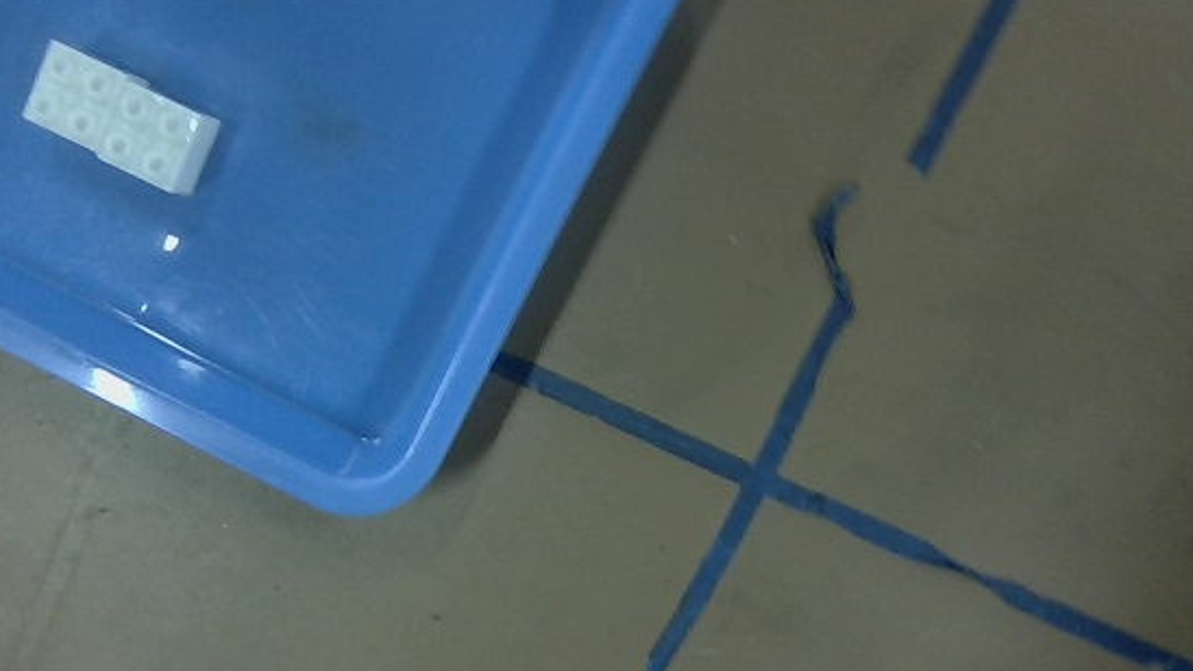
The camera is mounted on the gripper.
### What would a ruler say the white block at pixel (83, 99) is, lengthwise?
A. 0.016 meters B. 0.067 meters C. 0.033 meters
B

